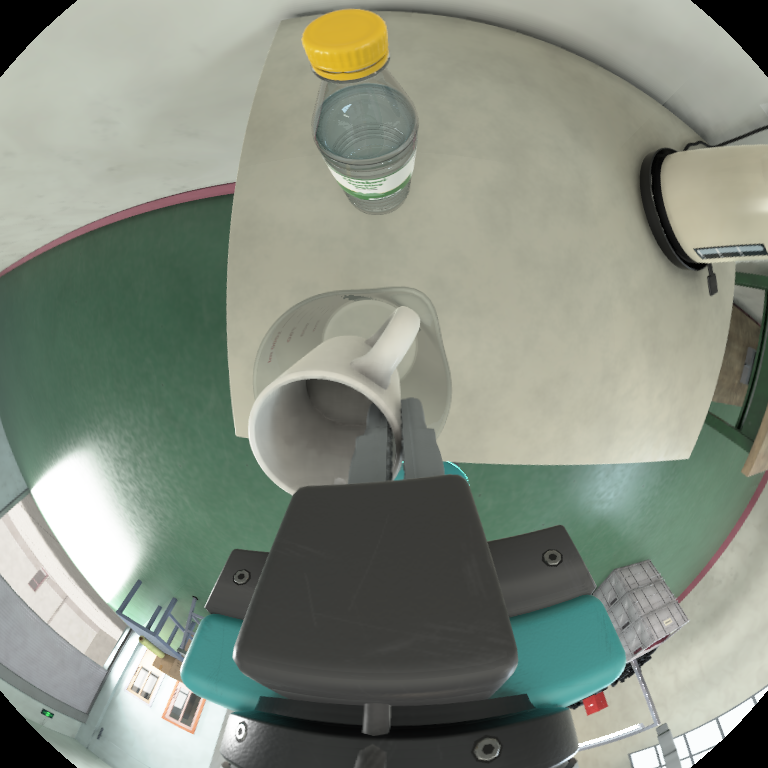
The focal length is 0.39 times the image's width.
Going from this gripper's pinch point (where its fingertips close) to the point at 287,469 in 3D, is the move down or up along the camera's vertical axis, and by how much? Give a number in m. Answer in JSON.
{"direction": "down", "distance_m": 0.033}

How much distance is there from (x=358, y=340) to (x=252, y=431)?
3.72 inches

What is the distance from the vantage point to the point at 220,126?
1.486 feet

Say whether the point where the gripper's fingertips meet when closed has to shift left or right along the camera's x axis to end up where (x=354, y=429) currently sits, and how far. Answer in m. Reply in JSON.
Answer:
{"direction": "left", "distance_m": 0.030}

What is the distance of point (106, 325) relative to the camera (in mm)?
1219

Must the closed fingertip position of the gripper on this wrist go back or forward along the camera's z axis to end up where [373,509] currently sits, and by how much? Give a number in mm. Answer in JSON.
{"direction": "back", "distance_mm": 125}

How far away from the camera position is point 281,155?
0.785 ft

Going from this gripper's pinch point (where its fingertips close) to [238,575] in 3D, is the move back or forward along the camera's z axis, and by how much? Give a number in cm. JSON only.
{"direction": "back", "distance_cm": 11.6}

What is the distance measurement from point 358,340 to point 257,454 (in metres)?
0.10

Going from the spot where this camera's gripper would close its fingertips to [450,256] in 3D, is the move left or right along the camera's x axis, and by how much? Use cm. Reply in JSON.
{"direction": "right", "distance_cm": 6.0}

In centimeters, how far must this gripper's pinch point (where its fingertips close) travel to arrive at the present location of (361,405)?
6.5

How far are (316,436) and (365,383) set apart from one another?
0.304 feet

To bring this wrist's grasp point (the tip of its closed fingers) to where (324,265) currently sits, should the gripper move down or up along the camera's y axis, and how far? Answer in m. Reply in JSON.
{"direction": "up", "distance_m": 0.137}

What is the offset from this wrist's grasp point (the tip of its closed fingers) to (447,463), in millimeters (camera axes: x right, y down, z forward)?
(215, 261, 825)

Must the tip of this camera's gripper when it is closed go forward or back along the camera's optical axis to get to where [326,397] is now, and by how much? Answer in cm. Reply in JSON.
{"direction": "forward", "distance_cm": 6.0}

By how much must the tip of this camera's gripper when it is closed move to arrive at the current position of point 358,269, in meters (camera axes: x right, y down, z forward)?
(-0.033, -0.131, 0.113)

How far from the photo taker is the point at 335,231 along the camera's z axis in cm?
26.9

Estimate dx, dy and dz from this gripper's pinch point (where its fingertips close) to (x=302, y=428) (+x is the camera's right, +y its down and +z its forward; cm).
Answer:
(-6.4, 1.4, 3.1)

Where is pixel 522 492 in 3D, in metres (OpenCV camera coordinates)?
(0.770, 0.603, 1.449)

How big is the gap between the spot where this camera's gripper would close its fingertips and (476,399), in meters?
0.18
